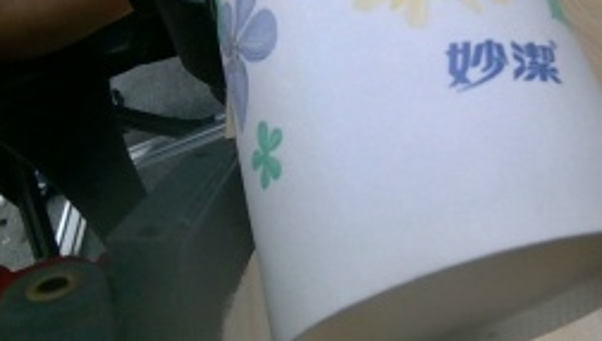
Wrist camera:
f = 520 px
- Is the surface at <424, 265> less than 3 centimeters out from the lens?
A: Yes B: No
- B
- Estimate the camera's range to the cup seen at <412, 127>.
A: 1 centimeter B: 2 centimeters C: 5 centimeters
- C
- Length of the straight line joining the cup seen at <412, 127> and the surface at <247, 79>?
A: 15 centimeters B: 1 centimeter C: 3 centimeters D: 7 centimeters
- C
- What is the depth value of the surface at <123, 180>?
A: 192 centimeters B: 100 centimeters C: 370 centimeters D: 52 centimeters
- D
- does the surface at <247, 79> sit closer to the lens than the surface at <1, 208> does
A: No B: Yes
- B
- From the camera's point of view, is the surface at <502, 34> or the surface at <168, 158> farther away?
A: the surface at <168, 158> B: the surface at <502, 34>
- A
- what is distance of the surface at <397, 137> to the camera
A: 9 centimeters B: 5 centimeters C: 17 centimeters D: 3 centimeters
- B
